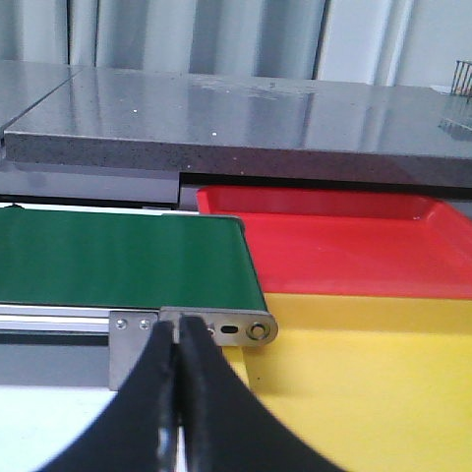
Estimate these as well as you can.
**what's the in-plane offset to the yellow tray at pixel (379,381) from the tool tip's line
Report lengths in centimeters. No need to be exact. Positive means right and down.**
(15, 17)

**Along the gripper's pointing direction, would the yellow tray lie beyond a 40 cm advance?**
nope

